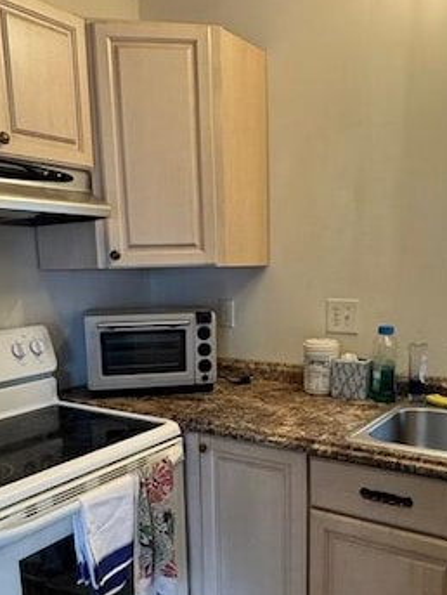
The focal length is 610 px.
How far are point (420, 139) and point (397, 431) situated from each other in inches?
37.5

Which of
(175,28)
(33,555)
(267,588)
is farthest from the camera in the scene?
(175,28)

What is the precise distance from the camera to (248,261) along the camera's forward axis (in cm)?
232

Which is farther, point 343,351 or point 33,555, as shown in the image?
point 343,351

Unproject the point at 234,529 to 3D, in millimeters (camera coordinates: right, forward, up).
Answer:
(36, 1813, -731)

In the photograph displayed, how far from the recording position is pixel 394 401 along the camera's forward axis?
2.02m

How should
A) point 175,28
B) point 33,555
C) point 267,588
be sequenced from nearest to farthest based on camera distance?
1. point 33,555
2. point 267,588
3. point 175,28

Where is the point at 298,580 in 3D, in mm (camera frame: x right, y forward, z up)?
(224, 1698, -842)

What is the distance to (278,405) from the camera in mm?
2022

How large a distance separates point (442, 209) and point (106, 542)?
1.47 meters

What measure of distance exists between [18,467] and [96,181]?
100 cm

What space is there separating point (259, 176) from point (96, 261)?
27.6 inches

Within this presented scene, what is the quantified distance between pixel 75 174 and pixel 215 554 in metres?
1.30

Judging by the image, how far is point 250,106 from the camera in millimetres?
2322

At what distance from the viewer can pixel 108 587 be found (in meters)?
1.50

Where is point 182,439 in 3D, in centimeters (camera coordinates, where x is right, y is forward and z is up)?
(-13, 188, -46)

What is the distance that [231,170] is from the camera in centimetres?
222

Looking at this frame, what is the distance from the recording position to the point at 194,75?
215cm

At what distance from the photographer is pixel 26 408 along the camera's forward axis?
2063mm

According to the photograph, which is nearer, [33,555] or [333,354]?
[33,555]

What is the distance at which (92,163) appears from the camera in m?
2.08

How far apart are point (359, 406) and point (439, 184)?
77 centimetres
